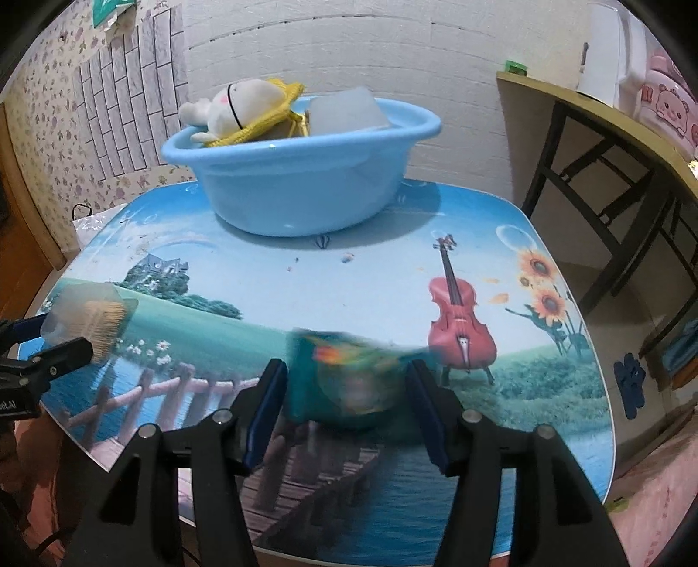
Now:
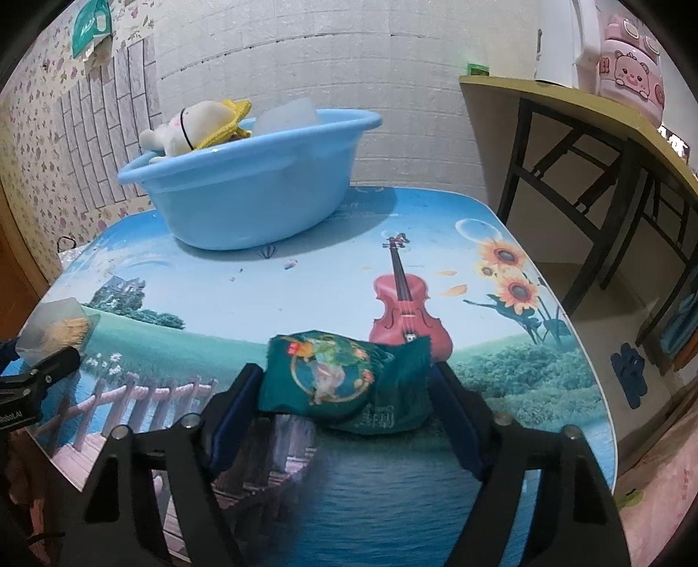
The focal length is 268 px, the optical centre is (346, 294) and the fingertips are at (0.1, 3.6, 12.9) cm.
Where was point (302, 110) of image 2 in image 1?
[365, 104]
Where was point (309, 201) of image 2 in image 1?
[368, 197]
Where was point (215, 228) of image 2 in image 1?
[268, 214]
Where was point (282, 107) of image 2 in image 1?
[338, 94]
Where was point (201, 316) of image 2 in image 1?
[260, 307]
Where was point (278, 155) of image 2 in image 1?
[343, 155]
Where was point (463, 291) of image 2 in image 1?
[505, 300]
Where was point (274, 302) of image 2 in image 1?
[336, 297]
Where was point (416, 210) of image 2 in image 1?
[461, 211]
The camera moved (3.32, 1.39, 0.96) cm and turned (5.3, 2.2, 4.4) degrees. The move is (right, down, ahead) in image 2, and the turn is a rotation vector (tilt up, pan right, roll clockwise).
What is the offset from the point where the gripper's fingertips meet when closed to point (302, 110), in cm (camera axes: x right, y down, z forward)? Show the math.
Match in image 1: (365, 104)
Lens distortion: too large to triangulate
Estimated depth ≈ 18.9 cm
Right of the camera ≈ -3.8 cm
Down from the camera ≈ -15.9 cm
From the fingertips = (right, down, depth) − fingertips = (-3.8, -15.9, 18.9) − (0.1, 3.6, 12.9) = (-3.9, -19.5, 6.0) cm
Between the fingers? no
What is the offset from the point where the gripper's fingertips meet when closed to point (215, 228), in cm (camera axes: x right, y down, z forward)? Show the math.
Match in image 1: (268, 214)
Lens distortion: too large to triangulate
Estimated depth ≈ 17.6 cm
Right of the camera ≈ -9.6 cm
Down from the camera ≈ -4.9 cm
From the fingertips = (right, down, depth) − fingertips = (-9.6, -4.9, 17.6) − (0.1, 3.6, 12.9) = (-9.7, -8.5, 4.7) cm
Between the fingers? no
